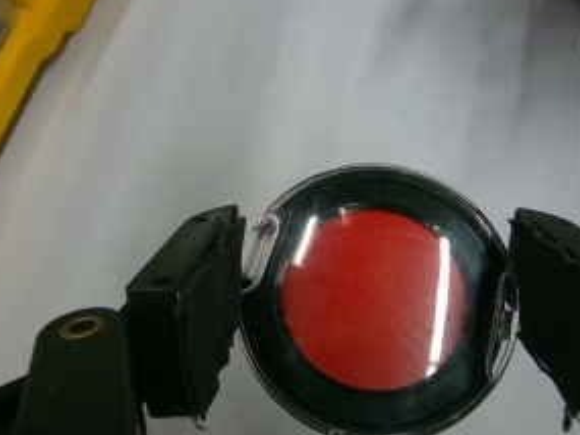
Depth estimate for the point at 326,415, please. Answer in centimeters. Its depth is about 7.7 centimeters.
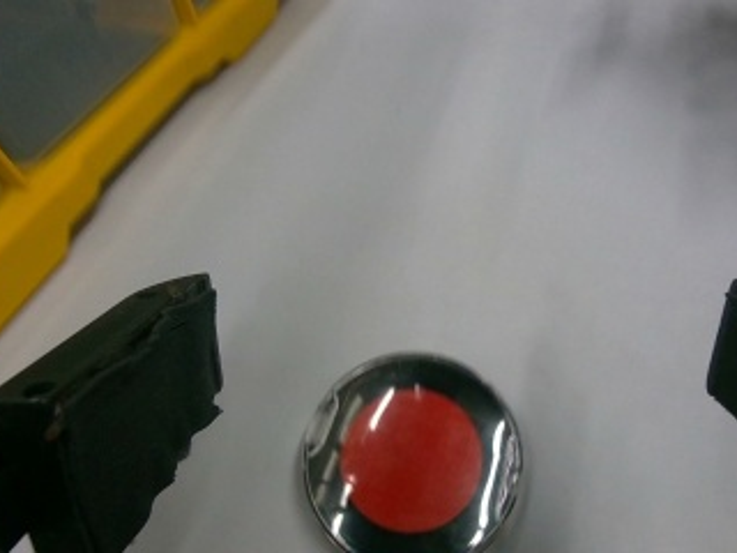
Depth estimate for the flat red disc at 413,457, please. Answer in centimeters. Its depth is about 13.9 centimeters.
